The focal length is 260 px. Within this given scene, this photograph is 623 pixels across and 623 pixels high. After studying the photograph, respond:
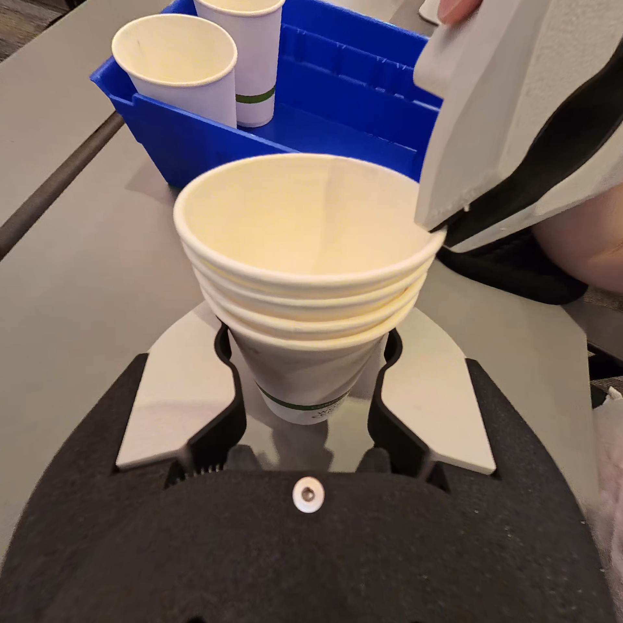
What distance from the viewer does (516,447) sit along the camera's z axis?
6.2cm

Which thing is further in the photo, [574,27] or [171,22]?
[171,22]

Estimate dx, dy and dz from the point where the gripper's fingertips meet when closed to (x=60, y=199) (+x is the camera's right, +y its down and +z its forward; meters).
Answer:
(-0.258, -0.108, 0.125)

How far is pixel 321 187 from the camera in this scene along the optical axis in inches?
4.66

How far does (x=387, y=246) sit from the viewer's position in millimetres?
110

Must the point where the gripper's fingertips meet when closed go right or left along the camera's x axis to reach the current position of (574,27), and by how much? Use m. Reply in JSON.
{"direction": "right", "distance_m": 0.050}

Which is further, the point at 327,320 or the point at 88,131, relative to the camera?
the point at 88,131

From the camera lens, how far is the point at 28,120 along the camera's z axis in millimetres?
299

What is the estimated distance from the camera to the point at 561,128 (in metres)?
0.07

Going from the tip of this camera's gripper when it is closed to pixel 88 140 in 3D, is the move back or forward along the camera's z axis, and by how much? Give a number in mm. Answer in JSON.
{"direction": "forward", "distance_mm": 155}

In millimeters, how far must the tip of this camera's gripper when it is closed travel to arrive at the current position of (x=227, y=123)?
204

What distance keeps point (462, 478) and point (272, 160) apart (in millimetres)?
124

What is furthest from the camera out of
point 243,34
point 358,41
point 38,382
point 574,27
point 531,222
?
point 358,41

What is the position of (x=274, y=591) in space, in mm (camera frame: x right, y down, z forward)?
(-5, 41, 39)

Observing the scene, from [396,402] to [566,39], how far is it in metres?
0.08

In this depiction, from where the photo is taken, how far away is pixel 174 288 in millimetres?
251

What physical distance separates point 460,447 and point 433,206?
0.207 feet

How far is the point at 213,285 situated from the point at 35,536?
59mm

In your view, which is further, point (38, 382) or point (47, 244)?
point (47, 244)

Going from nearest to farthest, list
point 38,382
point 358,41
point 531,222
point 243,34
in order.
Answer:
point 531,222 < point 38,382 < point 243,34 < point 358,41

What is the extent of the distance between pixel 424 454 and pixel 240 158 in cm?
23.7

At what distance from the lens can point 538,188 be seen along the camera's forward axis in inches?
2.61

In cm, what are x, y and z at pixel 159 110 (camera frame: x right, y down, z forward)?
(-11.4, -15.1, 19.6)

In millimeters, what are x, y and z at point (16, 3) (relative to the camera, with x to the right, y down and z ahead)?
(-1637, -1709, 1452)

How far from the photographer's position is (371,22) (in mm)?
271

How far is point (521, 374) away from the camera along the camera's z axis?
0.862 feet

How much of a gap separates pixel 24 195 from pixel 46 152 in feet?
0.20
